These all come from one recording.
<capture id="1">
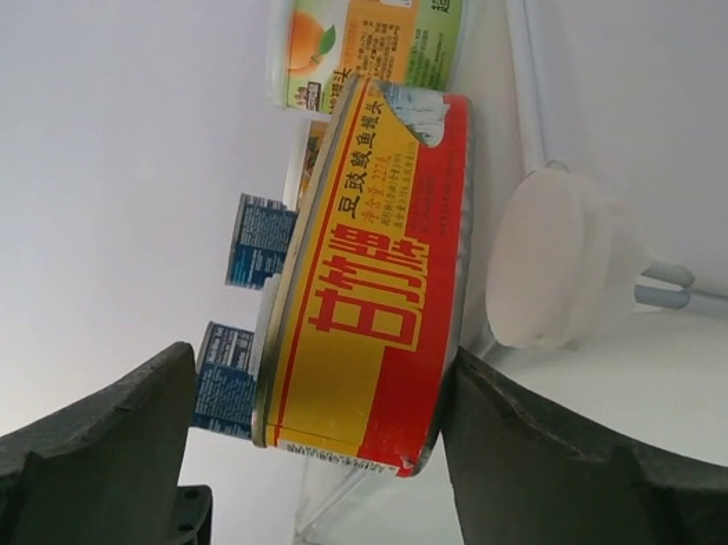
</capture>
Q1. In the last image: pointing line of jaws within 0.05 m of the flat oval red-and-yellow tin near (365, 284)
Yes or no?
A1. yes

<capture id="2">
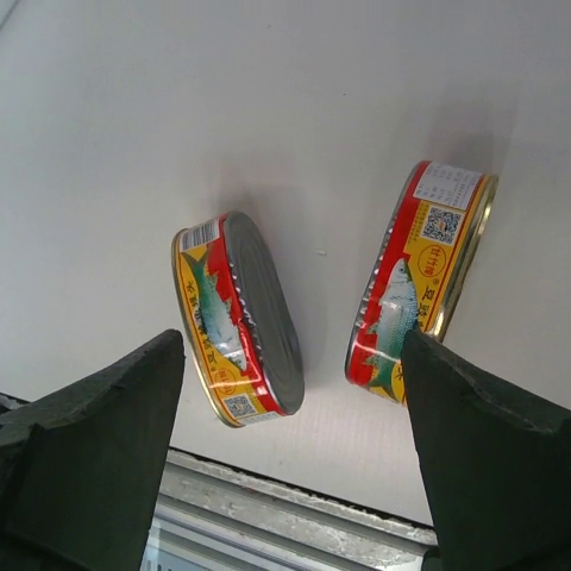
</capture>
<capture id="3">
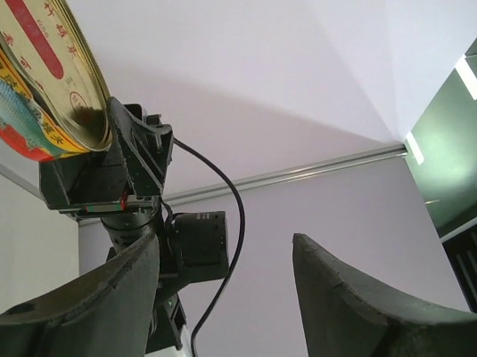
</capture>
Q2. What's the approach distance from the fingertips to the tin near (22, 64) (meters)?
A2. 0.080 m

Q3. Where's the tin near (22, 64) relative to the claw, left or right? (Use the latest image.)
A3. left

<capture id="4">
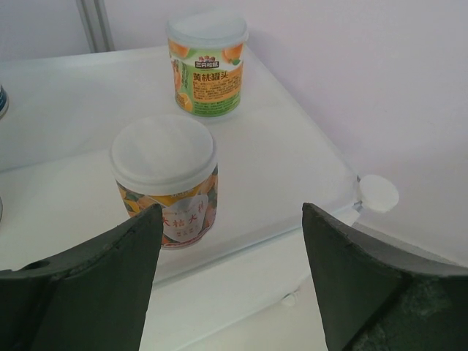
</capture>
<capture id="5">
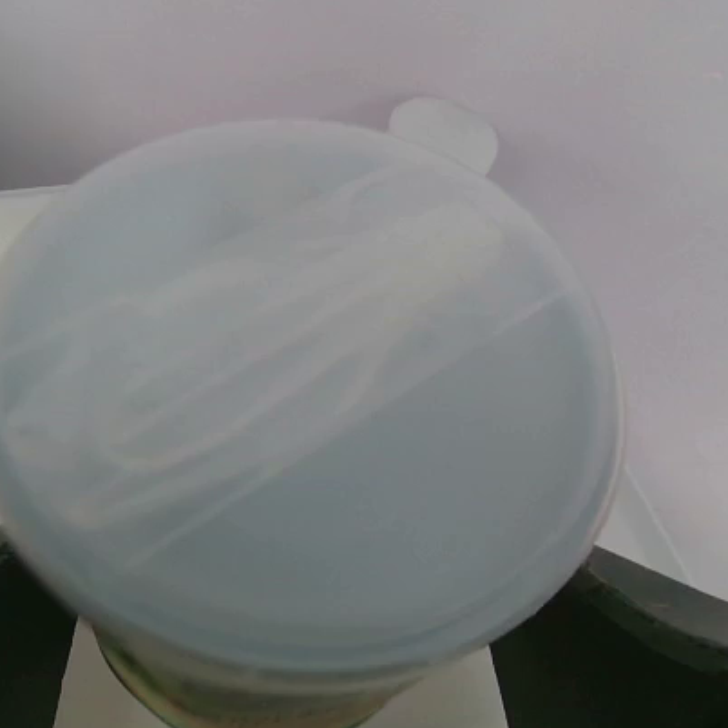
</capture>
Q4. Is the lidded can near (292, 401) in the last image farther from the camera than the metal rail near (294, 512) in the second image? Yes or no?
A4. no

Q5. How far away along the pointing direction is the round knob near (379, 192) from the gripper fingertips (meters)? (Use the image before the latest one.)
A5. 0.067 m

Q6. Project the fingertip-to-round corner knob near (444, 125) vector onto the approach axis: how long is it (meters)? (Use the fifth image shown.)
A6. 0.131 m

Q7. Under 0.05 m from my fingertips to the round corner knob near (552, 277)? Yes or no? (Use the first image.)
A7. no

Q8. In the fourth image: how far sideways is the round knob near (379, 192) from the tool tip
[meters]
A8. right 0.130 m

